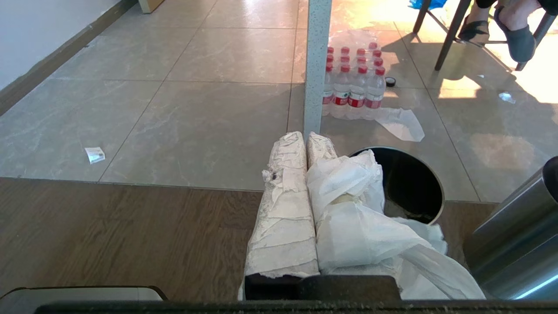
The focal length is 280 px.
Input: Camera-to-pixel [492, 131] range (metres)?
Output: 1.12
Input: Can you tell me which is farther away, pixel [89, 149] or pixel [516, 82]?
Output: pixel [516, 82]
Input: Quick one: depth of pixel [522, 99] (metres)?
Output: 1.27
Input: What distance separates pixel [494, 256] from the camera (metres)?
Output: 0.72
